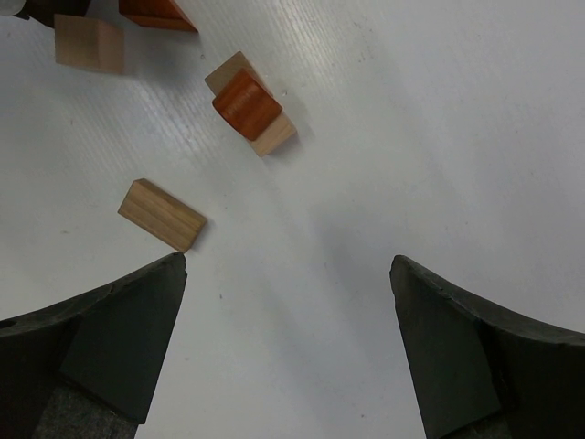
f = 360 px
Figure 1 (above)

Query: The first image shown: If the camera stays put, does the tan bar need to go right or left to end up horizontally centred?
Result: right
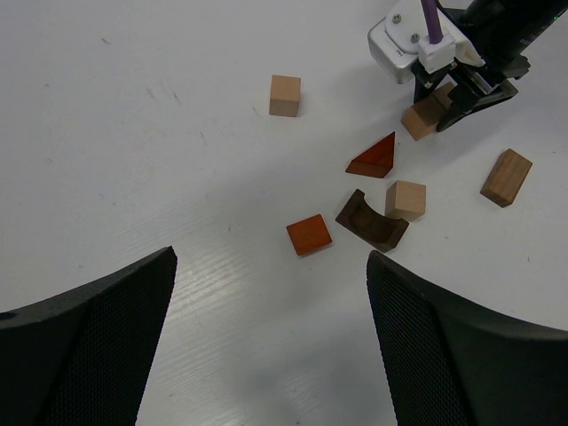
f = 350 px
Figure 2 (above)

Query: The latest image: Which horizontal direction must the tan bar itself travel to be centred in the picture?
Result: left
